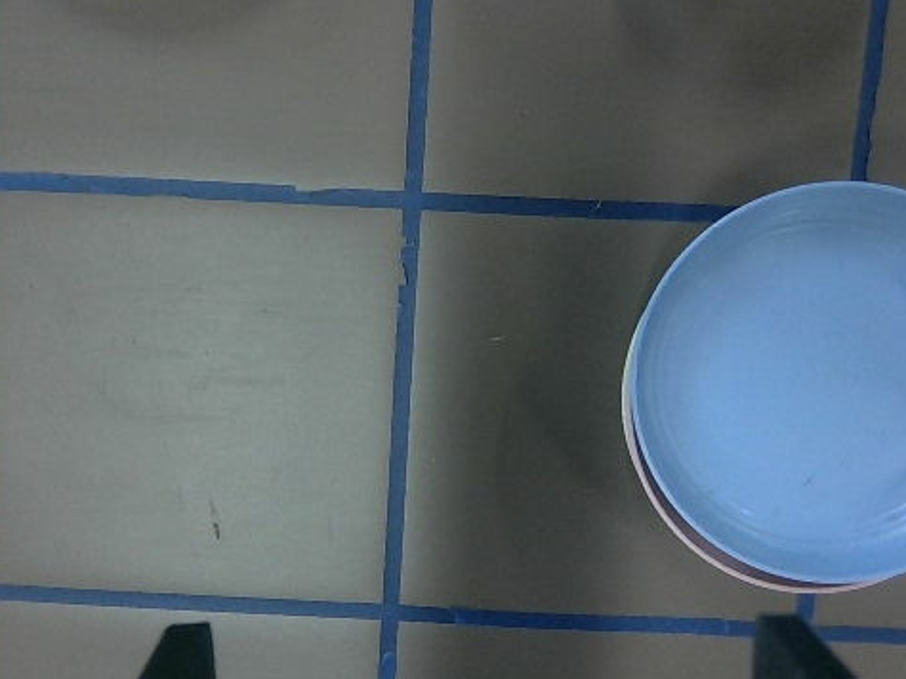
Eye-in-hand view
Question: Should the end effector go left or right so it's aligned with the blue plate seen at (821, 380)?
Answer: Right

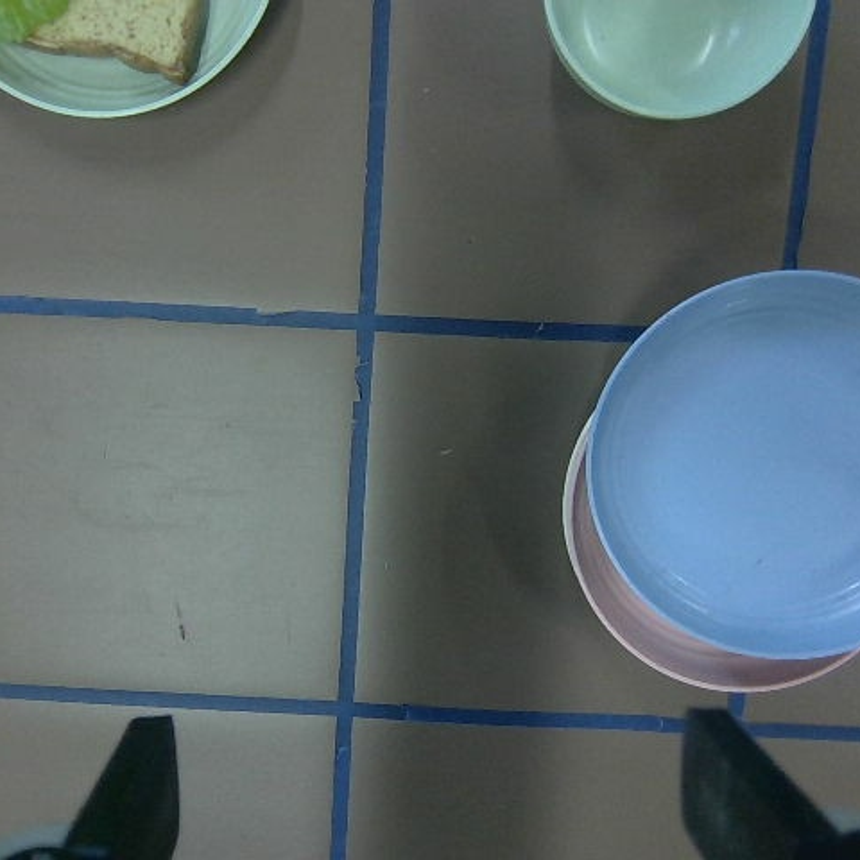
Question: Should the end effector go left or right so it's aligned with the pink plate seen at (663, 645)?
Answer: Right

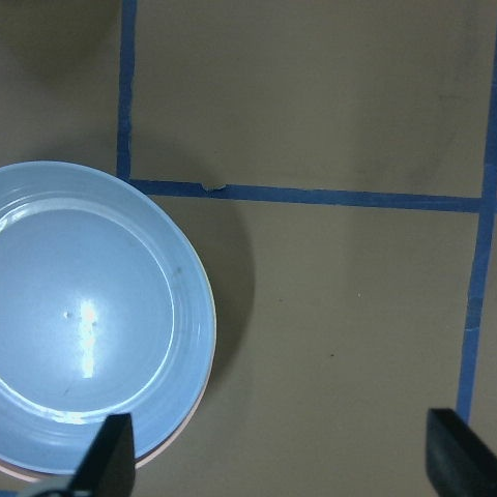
Question: Should the end effector go left or right so it's aligned with the blue plate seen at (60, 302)?
Answer: Left

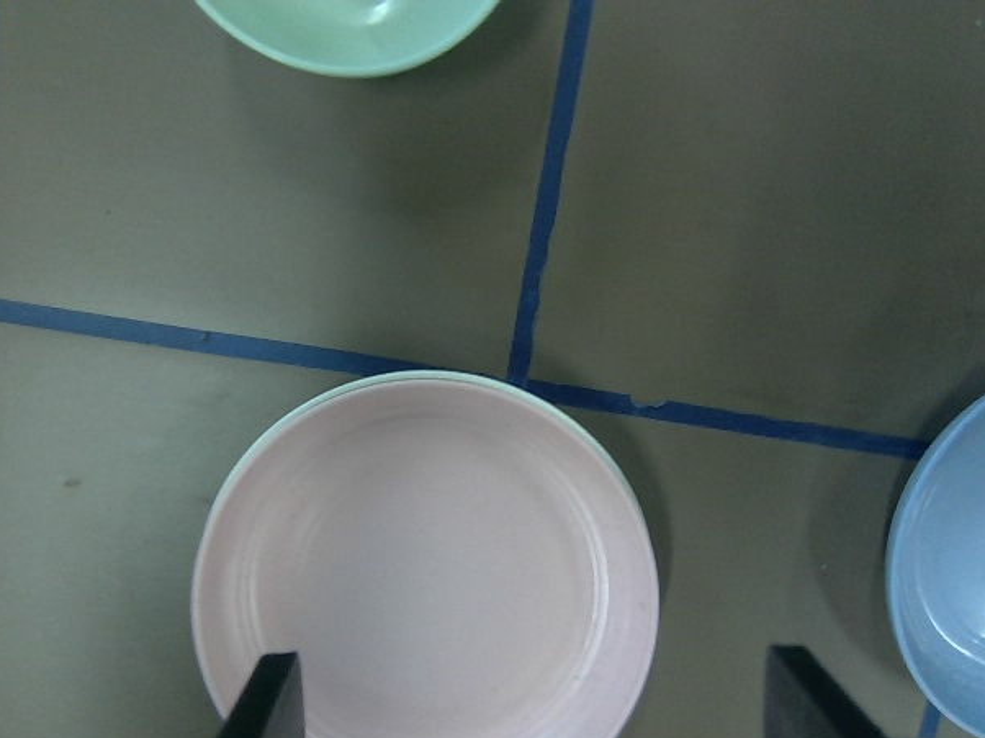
Question: Should the end effector go left or right so it's aligned with the cream-white plate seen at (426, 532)?
Answer: Left

